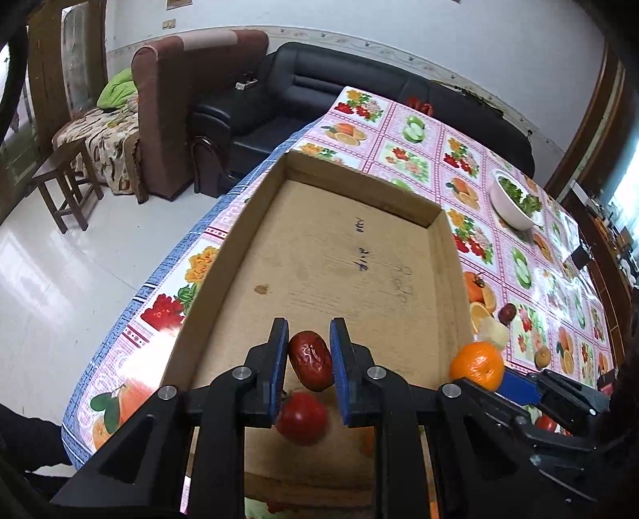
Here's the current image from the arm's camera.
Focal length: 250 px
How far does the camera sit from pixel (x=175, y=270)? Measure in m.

0.192 m from the camera.

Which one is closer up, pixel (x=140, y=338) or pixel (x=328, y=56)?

That's pixel (x=140, y=338).

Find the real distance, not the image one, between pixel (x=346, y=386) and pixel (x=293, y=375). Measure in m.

approx 0.097 m

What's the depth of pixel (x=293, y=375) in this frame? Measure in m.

Maybe 0.160 m.

